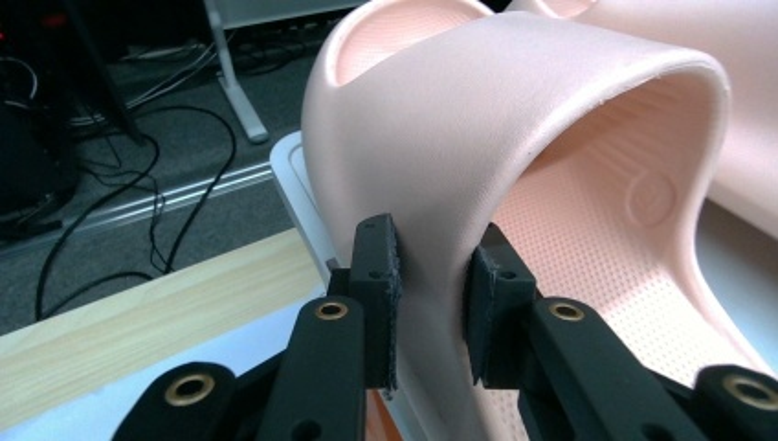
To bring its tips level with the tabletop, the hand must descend 23.6 cm.
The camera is 32.6 cm above the tabletop.
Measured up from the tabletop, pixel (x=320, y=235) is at 19.0 cm.
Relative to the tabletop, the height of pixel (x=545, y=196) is 20.4 cm.
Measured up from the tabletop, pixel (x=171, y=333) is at 0.0 cm.
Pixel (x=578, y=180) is 21.2 cm above the tabletop.
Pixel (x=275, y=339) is 1.9 cm above the tabletop.
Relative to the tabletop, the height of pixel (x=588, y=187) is 21.3 cm.
